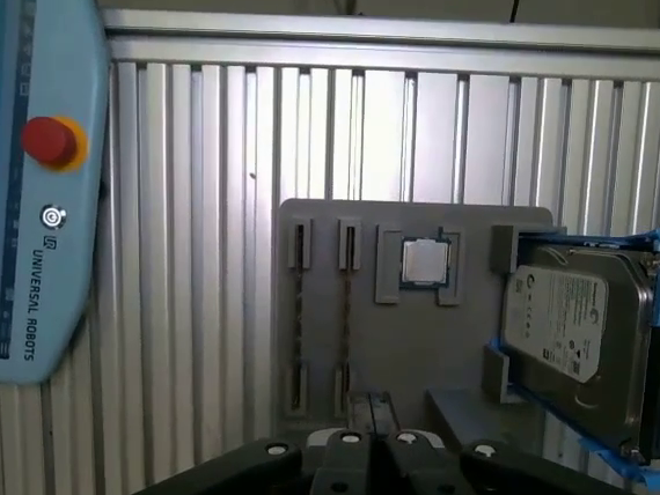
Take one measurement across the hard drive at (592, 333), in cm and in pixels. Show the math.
Actual size ≈ 10.1 cm
Edge pixels: (581, 431), (602, 246)
Size in the image = √((602 - 581)² + (431 - 246)²) = 186 px
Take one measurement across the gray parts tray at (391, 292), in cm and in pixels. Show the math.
Actual size ≈ 17.1 cm
Edge pixels: (277, 317), (499, 320)
Size in the image = √((499 - 277)² + (320 - 317)²) = 222 px
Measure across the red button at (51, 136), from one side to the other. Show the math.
Actual size ≈ 2.8 cm
Edge pixels: (39, 162), (59, 121)
Size in the image = √((59 - 39)² + (162 - 121)²) = 46 px
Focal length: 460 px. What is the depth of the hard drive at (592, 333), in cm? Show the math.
Distance from the camera = focal length × actual size / size in the image = 460 × 10.1 / 186 = 25.0 cm
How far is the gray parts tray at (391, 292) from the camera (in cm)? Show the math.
Distance from the camera = focal length × actual size / size in the image = 460 × 17.1 / 222 = 35.4 cm
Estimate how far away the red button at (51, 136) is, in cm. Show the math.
Distance from the camera = focal length × actual size / size in the image = 460 × 2.8 / 46 = 28.0 cm
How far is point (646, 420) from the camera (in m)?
0.211
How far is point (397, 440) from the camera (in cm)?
11.7
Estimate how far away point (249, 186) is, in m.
0.344
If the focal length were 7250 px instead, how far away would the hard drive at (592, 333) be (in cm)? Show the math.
Distance from the camera = focal length × actual size / size in the image = 7250 × 10.1 / 186 = 393.7 cm
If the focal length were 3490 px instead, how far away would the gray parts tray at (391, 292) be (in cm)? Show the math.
Distance from the camera = focal length × actual size / size in the image = 3490 × 17.1 / 222 = 268.8 cm
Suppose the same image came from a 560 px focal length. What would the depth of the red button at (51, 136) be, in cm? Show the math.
Distance from the camera = focal length × actual size / size in the image = 560 × 2.8 / 46 = 34.1 cm
